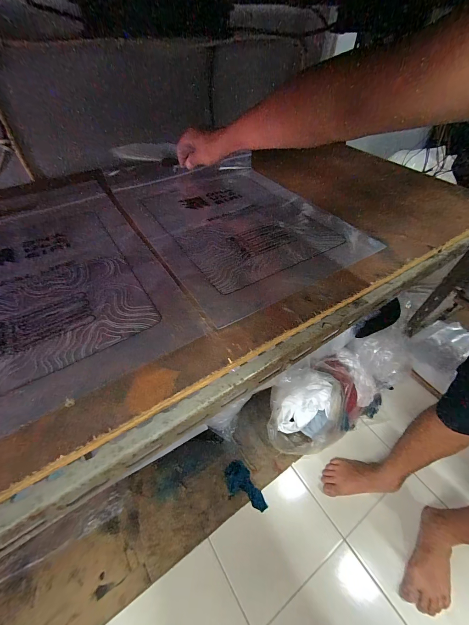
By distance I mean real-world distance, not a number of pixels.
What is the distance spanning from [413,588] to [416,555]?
0.07 meters

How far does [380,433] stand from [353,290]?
2.591ft

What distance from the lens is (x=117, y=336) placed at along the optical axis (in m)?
0.29

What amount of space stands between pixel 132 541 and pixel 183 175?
36.25 inches

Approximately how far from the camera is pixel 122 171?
1.733 ft

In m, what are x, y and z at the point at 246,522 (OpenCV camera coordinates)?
(0.034, 0.590, 0.739)

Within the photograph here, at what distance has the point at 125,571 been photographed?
660mm

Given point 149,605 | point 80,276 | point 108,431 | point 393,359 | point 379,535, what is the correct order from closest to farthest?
point 108,431, point 80,276, point 149,605, point 379,535, point 393,359

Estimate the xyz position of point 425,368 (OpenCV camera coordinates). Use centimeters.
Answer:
(73.7, 21.7, 101.5)

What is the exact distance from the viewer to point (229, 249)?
39.0 cm

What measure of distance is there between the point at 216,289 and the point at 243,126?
27.8 centimetres

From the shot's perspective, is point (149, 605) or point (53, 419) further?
point (149, 605)

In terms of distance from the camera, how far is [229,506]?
0.76m

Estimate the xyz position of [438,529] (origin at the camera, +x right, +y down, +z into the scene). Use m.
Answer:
(0.506, 0.540, 0.654)

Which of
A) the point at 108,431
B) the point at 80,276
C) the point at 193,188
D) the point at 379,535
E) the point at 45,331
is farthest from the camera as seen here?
the point at 379,535

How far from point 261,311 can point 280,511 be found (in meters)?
0.74

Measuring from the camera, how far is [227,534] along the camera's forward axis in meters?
0.71

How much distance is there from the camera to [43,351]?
0.28 meters

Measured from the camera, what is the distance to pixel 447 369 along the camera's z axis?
0.99m

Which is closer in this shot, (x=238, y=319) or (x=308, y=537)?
(x=238, y=319)

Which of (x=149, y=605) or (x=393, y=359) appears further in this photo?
(x=393, y=359)

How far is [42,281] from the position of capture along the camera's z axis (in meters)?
0.34

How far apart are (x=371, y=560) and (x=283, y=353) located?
2.594ft
